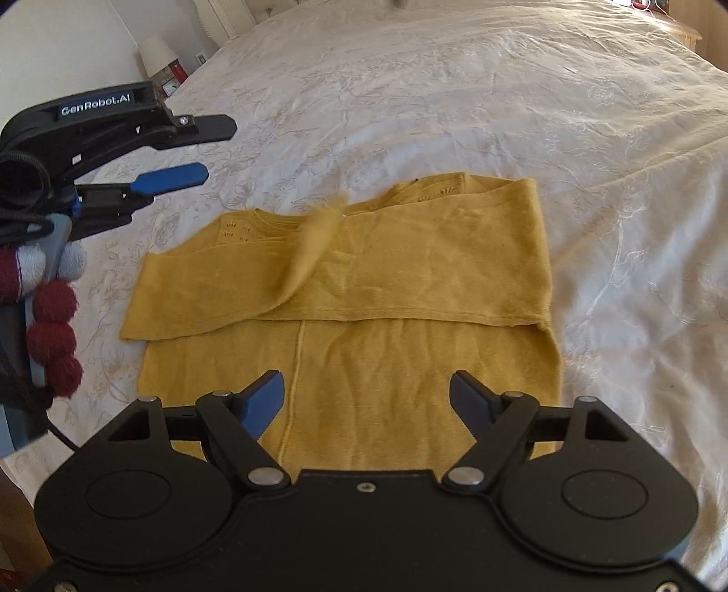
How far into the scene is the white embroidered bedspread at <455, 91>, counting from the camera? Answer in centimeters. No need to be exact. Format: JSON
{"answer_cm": 42}

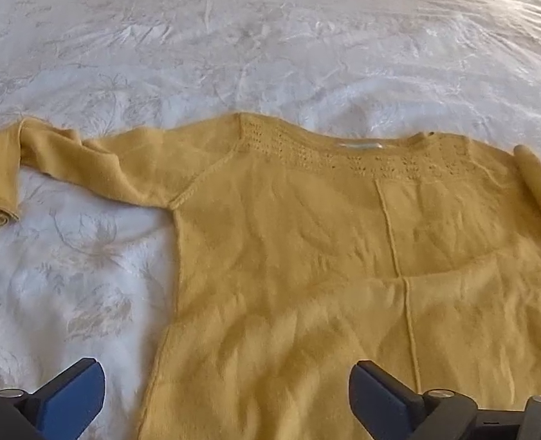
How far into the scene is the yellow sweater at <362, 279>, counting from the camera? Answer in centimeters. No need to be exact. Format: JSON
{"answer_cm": 40}

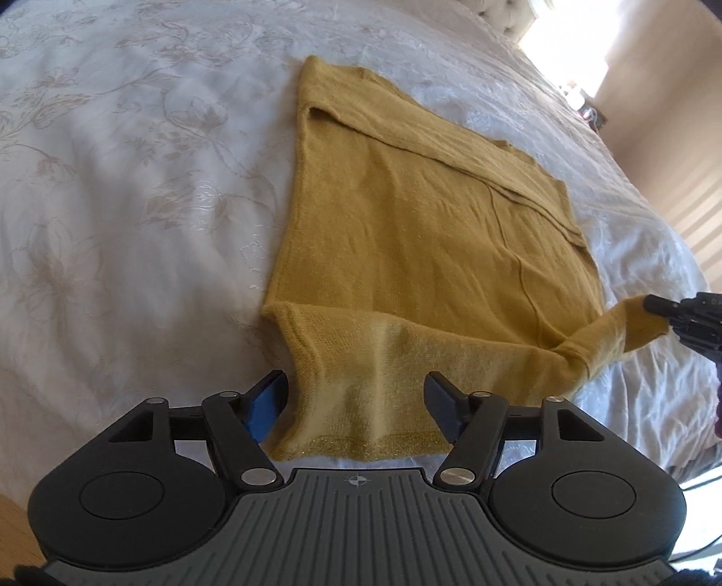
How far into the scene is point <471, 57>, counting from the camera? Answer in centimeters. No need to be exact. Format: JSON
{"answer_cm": 77}

